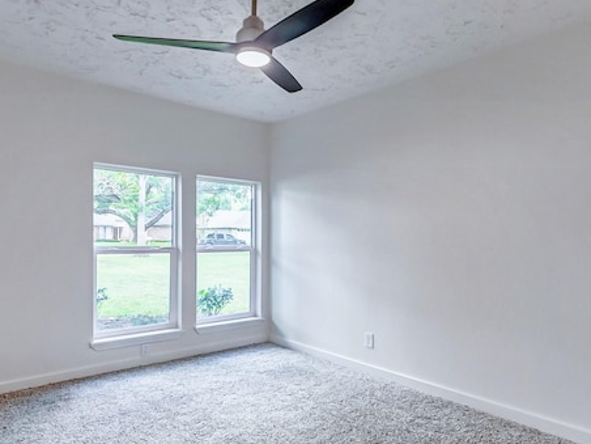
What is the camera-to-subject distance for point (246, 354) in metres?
4.08

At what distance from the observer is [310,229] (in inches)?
163

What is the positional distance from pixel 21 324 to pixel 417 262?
10.2 ft

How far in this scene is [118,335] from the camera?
3.68 m

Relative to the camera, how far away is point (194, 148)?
4.12 metres

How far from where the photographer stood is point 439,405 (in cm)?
284

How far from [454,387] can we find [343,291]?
1.27 meters

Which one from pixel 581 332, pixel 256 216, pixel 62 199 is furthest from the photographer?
pixel 256 216

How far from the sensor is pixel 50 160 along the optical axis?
333 centimetres

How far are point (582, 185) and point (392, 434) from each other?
1.87 m

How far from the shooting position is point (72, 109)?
3.45 metres

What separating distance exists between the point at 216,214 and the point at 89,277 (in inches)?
54.7

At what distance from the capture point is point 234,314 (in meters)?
4.46

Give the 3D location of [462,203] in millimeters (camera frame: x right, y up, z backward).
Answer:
(1216, 129, -2936)

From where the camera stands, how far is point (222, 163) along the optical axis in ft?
14.2

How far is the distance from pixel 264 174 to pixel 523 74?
276 centimetres

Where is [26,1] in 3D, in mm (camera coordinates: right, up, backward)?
(-1508, 1229, -2397)

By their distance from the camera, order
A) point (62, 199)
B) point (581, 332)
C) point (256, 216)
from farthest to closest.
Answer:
point (256, 216), point (62, 199), point (581, 332)

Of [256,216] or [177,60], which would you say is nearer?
[177,60]

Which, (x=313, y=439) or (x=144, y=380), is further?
(x=144, y=380)

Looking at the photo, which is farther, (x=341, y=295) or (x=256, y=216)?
(x=256, y=216)

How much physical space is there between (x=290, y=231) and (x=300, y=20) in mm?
2676

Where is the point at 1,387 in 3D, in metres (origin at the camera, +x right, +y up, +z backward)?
(-2.19, -1.24, -3.05)
